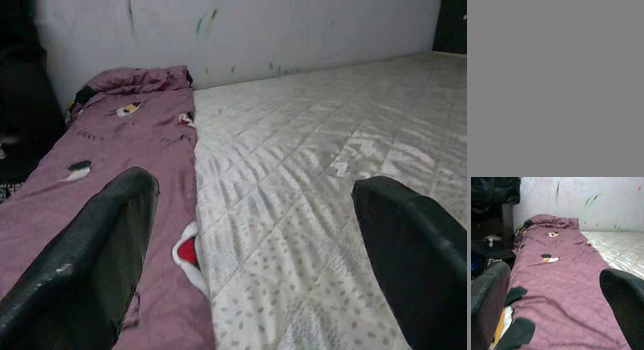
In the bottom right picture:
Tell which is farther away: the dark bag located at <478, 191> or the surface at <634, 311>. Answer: dark bag located at <478, 191>
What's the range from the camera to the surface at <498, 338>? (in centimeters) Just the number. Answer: 34.6
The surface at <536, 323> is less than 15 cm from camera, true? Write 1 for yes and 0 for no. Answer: 0
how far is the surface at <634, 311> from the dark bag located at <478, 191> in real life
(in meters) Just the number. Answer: 1.025
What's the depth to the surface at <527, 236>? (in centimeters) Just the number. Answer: 105.5
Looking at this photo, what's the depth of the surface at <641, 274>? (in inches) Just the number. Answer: 25.8
